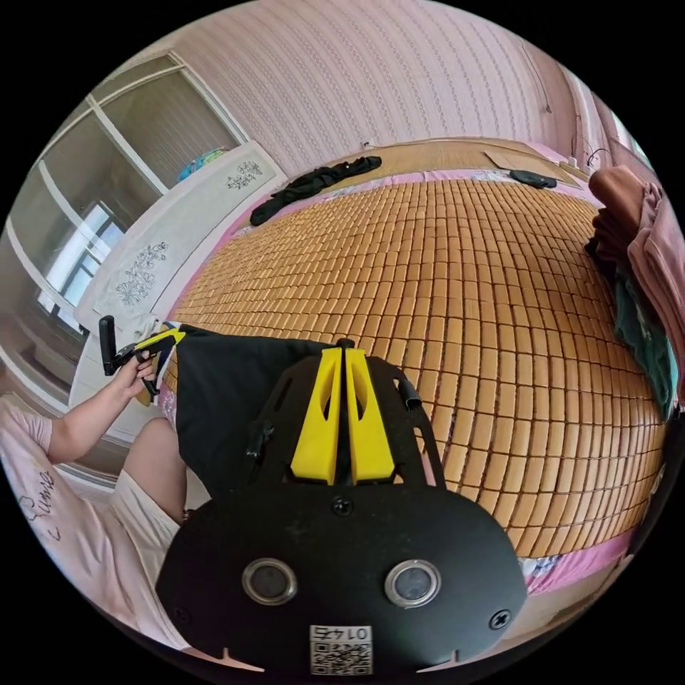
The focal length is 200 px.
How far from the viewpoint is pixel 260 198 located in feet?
4.053

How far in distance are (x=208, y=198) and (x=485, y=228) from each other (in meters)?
1.595

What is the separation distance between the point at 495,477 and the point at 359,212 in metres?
0.652

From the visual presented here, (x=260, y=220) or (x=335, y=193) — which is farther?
(x=260, y=220)

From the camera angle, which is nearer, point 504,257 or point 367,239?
point 504,257

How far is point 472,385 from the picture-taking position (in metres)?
0.202

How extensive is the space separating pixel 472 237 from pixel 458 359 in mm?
269

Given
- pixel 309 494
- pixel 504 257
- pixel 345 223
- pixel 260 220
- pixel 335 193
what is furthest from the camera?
pixel 260 220

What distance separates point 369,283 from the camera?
35.0cm

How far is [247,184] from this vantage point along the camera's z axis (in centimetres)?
115.6

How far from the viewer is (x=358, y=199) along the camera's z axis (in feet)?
1.839

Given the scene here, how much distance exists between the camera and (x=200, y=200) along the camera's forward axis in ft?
3.014

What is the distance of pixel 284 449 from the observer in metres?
0.063

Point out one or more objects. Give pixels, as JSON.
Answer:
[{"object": "piled clothes", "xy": [642, 250]}, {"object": "black cloth", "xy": [228, 385]}]

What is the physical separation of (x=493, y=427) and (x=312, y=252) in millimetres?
521

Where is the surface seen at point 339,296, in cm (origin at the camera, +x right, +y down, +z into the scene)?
(-0.8, -9.8, 36.8)

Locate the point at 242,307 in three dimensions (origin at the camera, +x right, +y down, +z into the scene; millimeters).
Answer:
(-272, -109, 492)

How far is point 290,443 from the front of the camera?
0.065m
